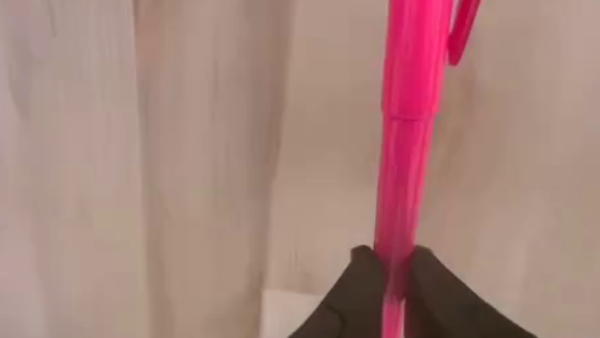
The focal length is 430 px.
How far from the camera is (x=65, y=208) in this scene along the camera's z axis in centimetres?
17.0

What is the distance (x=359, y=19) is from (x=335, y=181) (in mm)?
52

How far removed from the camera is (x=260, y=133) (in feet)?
0.483

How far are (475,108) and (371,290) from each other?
3.15 inches

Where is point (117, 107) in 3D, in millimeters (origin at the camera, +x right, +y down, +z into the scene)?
(-61, -21, 155)

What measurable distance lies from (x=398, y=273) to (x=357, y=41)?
0.076 m

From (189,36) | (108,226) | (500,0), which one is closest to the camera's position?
(500,0)

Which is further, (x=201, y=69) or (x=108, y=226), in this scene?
(x=108, y=226)

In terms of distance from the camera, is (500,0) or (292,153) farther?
(292,153)

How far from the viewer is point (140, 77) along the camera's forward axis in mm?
151

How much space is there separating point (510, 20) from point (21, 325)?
221mm

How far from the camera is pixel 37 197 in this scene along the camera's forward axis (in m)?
0.171

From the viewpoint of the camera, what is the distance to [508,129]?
5.14 inches

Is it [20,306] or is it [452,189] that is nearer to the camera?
[452,189]

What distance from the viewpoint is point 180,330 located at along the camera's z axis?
17.5 centimetres

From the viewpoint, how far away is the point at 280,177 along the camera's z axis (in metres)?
0.150

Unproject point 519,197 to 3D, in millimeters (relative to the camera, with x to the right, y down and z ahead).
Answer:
(73, 9, 135)

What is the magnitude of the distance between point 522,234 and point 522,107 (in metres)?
0.043

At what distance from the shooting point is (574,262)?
136 millimetres

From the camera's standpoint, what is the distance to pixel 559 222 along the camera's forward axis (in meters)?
0.134

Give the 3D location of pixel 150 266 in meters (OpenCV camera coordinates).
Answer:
(-0.057, 0.038, 0.170)

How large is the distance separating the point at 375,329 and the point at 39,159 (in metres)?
0.150

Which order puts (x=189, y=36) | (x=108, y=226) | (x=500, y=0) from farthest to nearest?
(x=108, y=226) > (x=189, y=36) > (x=500, y=0)
